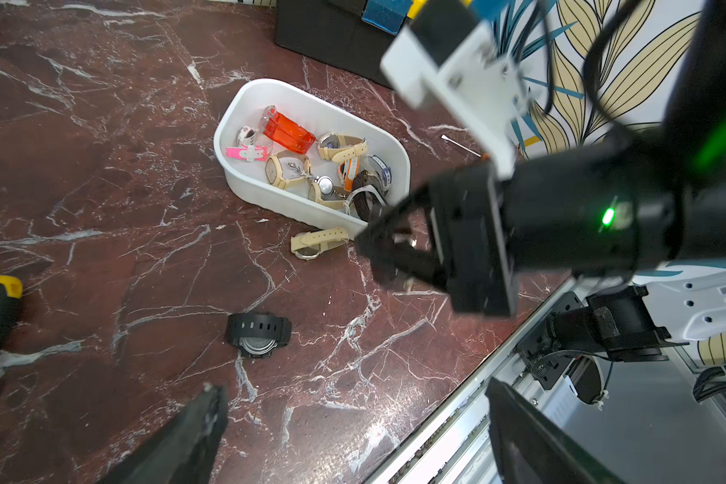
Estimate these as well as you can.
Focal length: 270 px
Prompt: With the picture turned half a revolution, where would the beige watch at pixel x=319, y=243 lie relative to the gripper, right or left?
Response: right

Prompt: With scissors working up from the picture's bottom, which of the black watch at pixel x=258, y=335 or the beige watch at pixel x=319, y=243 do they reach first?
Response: the black watch

